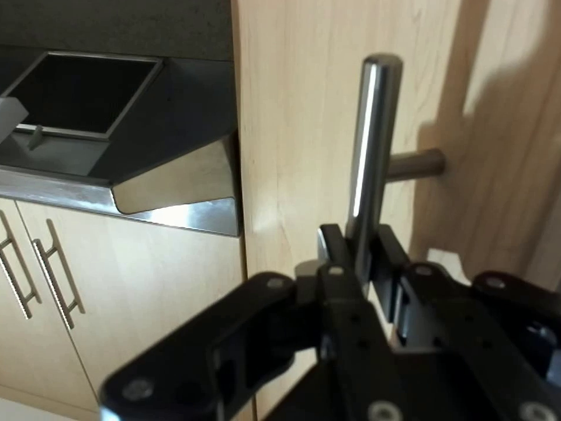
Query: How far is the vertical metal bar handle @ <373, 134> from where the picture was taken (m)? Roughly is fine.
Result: 0.14 meters.
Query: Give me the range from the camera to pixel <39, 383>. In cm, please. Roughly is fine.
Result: 98 centimeters.
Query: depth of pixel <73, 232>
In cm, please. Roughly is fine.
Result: 67 centimeters.
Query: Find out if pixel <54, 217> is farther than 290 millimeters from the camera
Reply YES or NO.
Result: YES.
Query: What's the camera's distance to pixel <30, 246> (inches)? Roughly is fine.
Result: 28 inches.
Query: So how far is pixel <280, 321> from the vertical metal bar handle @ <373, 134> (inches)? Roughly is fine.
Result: 3 inches.
